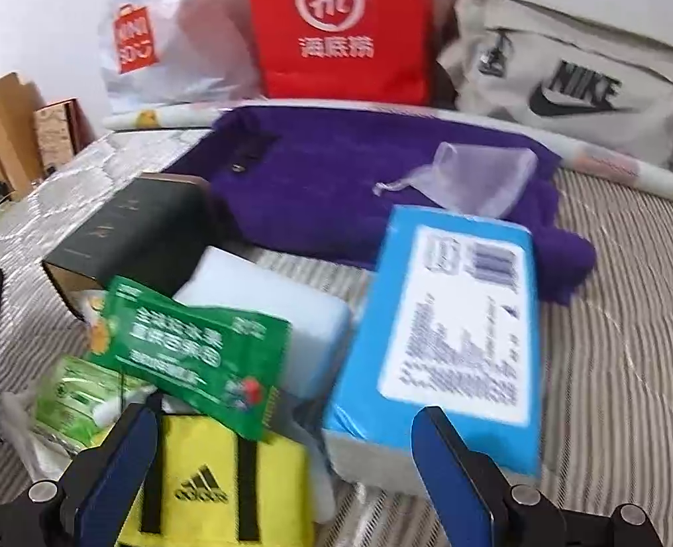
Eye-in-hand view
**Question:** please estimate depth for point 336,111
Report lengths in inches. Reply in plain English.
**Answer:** The depth is 17.4 in.

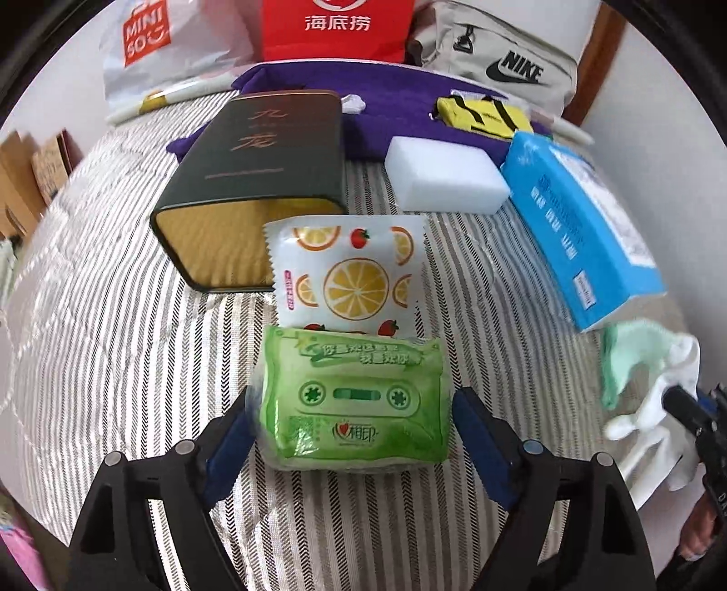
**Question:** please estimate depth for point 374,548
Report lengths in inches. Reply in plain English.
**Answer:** The depth is 3.6 in.

